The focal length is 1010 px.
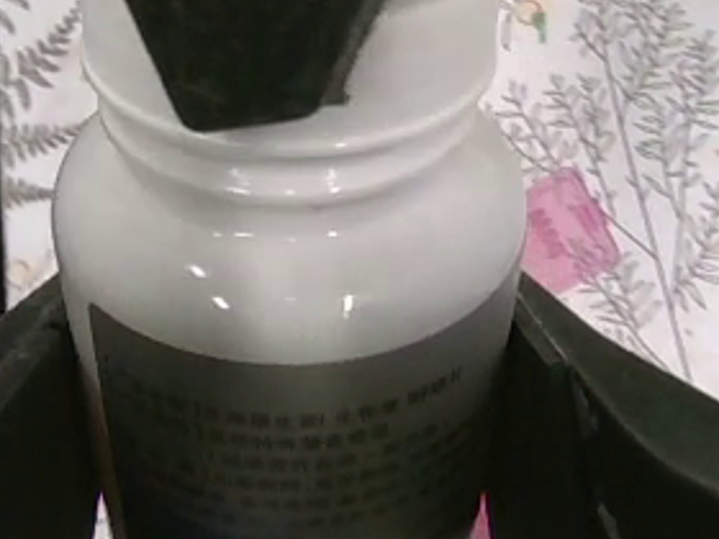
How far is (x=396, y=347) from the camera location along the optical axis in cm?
9.6

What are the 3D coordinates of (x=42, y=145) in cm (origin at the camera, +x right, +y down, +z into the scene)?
(-10.5, -4.1, 32.7)

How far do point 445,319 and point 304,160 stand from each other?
2.2 cm

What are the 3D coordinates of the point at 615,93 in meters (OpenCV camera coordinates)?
(0.078, -0.054, 0.308)

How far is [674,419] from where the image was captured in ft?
0.297

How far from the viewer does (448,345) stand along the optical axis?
0.326 feet

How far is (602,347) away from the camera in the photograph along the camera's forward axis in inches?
4.35

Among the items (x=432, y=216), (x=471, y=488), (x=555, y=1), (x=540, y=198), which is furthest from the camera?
(x=555, y=1)

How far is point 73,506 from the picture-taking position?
12.2cm

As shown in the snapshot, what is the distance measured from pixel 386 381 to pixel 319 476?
0.043ft

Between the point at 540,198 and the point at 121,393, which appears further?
the point at 540,198

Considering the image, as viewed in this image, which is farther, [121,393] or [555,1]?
[555,1]

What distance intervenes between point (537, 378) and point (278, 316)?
3.1 centimetres

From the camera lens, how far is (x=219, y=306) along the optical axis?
0.304 feet

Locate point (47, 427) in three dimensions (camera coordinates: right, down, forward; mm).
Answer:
(-33, 17, 107)

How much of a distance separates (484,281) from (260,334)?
0.023 m

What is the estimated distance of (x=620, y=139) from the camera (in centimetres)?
30.7

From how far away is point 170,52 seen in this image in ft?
0.235

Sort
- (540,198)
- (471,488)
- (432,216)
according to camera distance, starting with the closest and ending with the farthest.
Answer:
(432,216), (471,488), (540,198)

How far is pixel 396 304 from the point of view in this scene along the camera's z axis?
0.094 meters

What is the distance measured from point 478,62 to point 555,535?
1.85 inches
